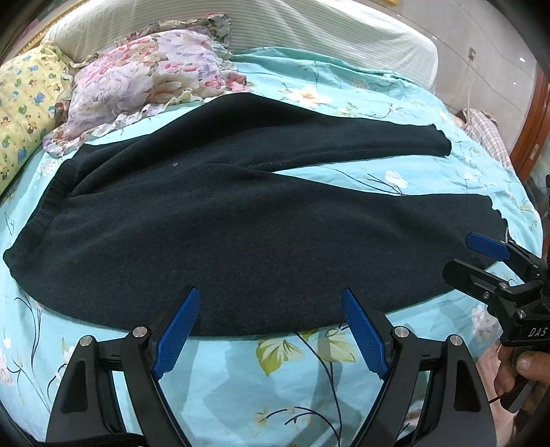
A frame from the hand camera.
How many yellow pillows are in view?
One
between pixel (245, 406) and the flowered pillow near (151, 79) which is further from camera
The flowered pillow near (151, 79).
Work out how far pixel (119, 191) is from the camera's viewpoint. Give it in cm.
Approx. 17.9 cm.
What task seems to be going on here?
Folding a black garment
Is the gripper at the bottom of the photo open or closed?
Open
